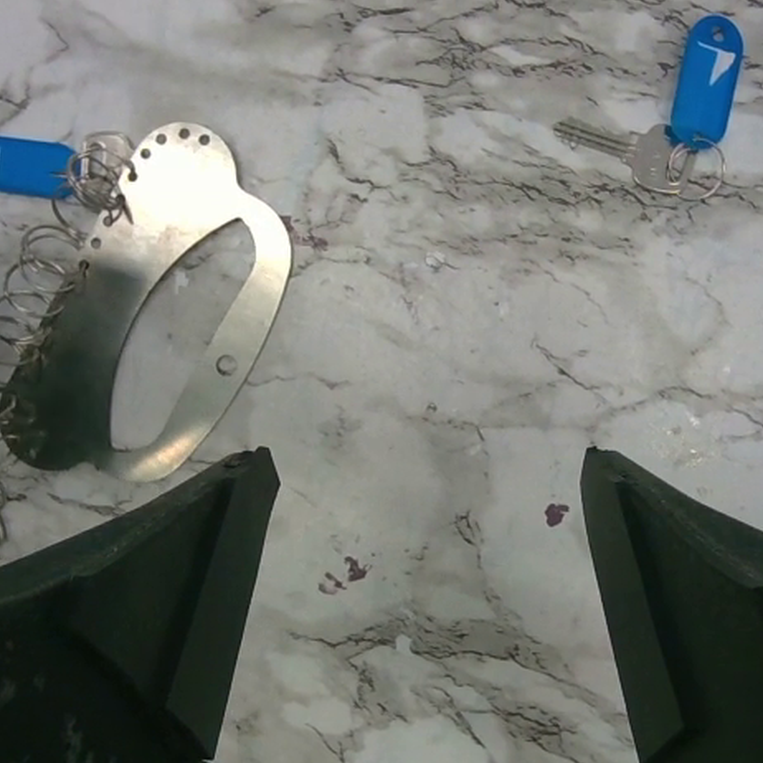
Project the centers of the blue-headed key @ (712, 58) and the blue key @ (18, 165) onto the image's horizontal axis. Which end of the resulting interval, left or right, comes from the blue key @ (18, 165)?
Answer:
Left
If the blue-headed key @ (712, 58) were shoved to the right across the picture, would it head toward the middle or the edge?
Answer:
The edge
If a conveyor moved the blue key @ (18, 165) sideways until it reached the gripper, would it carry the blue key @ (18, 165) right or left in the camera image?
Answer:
Right
